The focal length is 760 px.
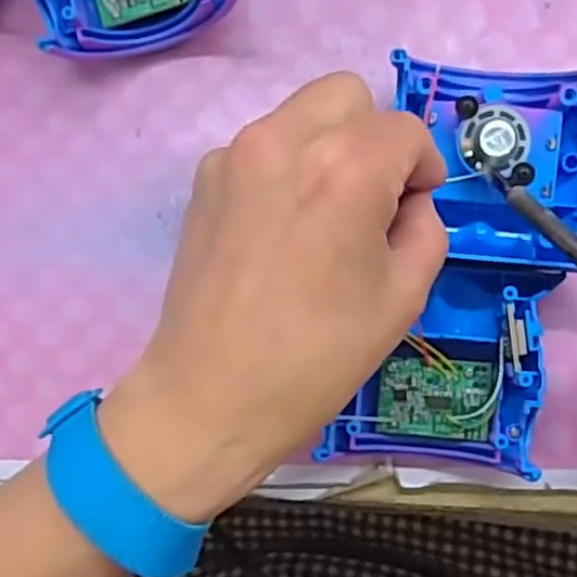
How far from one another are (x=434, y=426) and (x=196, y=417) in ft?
0.387

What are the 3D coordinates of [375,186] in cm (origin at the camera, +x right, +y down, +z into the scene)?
(2.4, -2.7, 20.2)

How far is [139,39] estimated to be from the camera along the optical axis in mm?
336

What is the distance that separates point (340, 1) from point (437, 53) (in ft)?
0.164

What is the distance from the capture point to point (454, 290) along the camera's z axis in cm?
30.3

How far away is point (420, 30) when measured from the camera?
329 millimetres

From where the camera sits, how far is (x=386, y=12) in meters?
0.334

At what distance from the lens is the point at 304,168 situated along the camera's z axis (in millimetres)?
198

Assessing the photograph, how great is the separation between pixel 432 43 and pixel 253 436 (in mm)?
201

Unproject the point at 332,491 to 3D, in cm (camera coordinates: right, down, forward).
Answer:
(1.9, 8.4, 31.1)

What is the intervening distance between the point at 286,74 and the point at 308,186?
15.6cm

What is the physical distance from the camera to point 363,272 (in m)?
0.206

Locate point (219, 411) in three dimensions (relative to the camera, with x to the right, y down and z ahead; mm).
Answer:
(-18, 33, 204)

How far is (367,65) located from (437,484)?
0.592ft

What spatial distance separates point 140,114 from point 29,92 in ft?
0.169

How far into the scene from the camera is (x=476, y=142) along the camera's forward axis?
0.921 feet

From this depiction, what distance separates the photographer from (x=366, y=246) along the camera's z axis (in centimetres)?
20.5

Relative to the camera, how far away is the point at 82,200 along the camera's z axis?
1.121ft
